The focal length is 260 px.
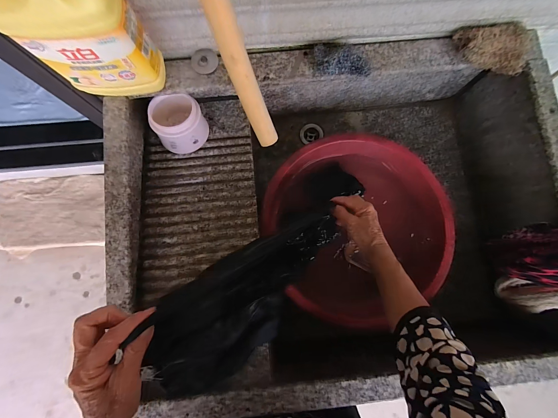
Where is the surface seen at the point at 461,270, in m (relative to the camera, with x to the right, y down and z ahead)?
(0.437, 0.148, 0.632)

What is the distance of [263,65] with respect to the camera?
0.47m

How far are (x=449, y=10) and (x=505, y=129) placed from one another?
278 millimetres

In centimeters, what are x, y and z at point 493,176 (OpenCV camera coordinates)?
(47.7, -7.3, 59.1)

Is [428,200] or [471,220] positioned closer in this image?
[428,200]

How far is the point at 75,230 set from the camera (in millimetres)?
1056

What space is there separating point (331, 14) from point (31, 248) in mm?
1308

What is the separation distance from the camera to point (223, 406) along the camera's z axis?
385 millimetres

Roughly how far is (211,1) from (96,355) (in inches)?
12.64

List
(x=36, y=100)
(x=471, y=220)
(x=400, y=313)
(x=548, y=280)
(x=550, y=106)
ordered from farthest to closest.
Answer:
1. (x=36, y=100)
2. (x=471, y=220)
3. (x=550, y=106)
4. (x=548, y=280)
5. (x=400, y=313)

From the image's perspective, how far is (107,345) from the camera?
9.85 inches

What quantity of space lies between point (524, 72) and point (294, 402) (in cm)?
68.4

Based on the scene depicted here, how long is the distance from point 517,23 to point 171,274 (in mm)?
741

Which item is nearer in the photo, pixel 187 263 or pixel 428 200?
pixel 187 263

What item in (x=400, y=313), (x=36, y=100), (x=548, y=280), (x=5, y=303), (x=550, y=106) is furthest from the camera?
(x=5, y=303)

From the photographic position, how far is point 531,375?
403mm

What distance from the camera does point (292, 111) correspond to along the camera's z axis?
662 millimetres

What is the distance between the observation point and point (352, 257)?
21.72 inches

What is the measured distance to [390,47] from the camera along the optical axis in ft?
1.57

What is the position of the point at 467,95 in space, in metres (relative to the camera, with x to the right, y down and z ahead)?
(0.446, -0.270, 0.630)

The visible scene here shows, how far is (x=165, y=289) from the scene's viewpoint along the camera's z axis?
458mm

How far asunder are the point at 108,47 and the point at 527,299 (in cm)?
75.9

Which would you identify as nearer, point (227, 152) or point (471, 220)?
point (227, 152)
